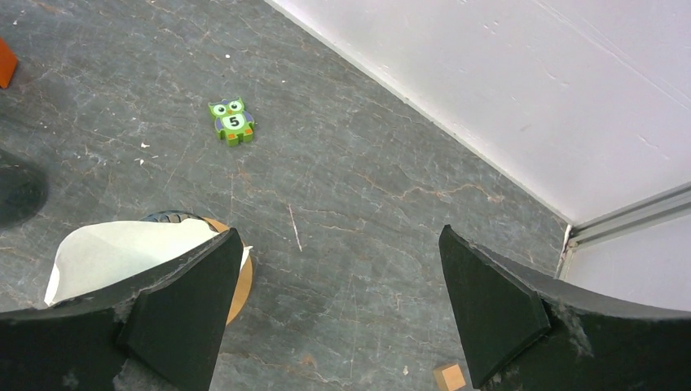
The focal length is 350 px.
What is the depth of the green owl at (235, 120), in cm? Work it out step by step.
Actual size ≈ 5.1 cm
Opposite edges: (215, 126), (251, 116)
Size in pixels = √((251 - 215)² + (126 - 116)²) = 37 px
Depth = focal length · actual size / size in pixels = 350 · 5.1 / 37 = 48.2 cm
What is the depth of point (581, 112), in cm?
49.8
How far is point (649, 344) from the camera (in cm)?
4.9
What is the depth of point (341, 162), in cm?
54.1
